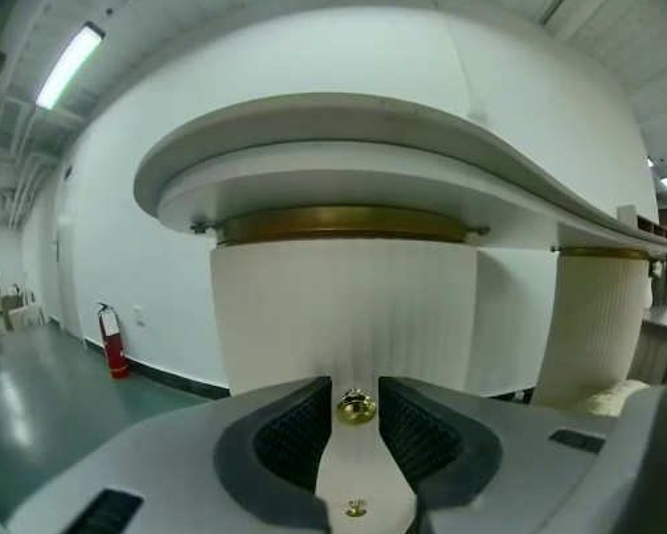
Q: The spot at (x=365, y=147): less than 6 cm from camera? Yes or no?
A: no
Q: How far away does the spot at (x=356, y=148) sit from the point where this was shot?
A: 9.5 cm
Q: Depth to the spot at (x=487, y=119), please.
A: 59.5 cm
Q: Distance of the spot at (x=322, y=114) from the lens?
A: 7.9 cm
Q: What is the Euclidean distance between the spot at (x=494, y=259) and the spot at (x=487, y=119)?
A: 61.4 cm
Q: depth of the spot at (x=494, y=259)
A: 59.3 cm
